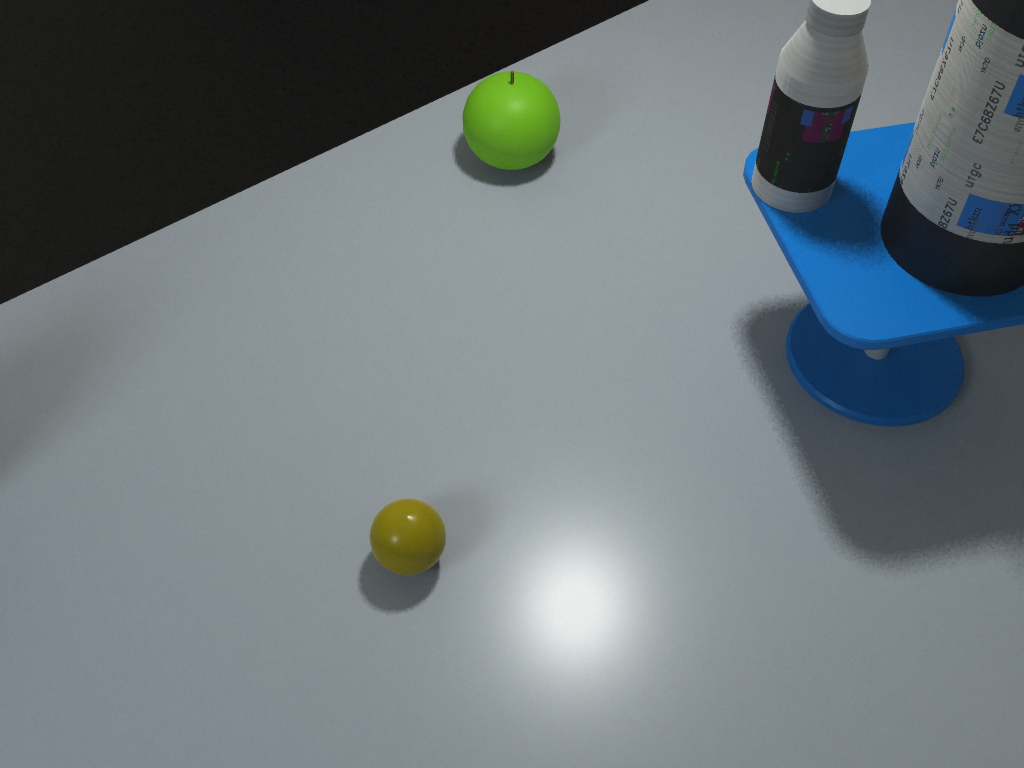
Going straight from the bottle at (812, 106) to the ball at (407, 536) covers 31 cm.
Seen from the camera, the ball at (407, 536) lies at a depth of 63 cm.
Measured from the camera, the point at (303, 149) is 227 cm away.
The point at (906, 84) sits 96 cm from the camera.
